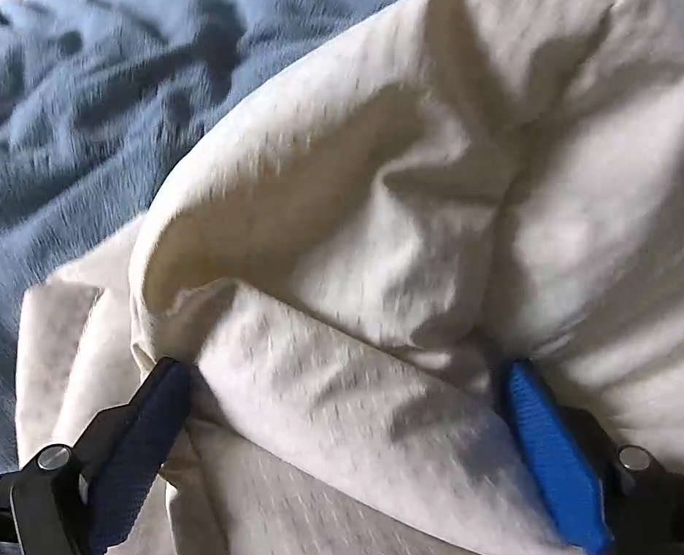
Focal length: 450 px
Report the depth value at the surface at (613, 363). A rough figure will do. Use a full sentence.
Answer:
The z-distance from the camera to the surface at (613, 363) is 94 mm.
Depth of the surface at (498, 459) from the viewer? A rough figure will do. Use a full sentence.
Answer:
Relative to the camera, the surface at (498, 459) sits at a depth of 89 mm.
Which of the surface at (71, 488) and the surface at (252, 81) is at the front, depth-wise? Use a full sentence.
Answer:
Out of the surface at (71, 488) and the surface at (252, 81), closest to the camera is the surface at (71, 488).
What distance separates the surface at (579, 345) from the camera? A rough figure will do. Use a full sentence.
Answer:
From the lens, the surface at (579, 345) is about 97 mm away.
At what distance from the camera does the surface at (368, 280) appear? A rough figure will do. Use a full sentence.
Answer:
In camera coordinates, the surface at (368, 280) has a depth of 96 mm.
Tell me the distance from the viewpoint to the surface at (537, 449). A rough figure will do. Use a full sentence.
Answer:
Measured from the camera, the surface at (537, 449) is 86 mm away.
